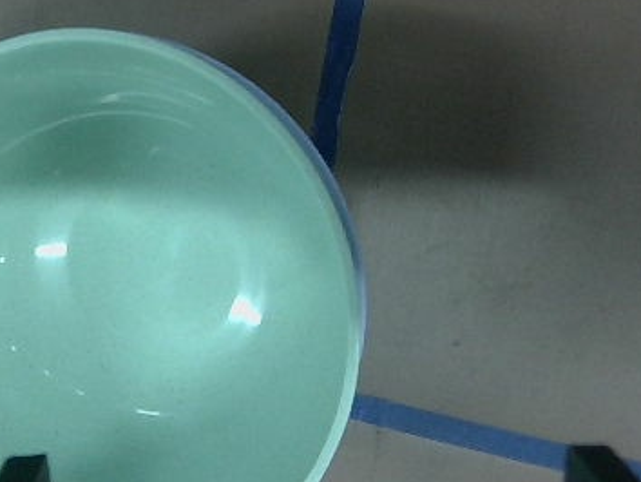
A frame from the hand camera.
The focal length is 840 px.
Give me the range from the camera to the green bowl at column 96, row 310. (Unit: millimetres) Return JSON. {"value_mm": 287}
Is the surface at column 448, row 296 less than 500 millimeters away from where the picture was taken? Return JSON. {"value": true}
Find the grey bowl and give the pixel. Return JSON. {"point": null}
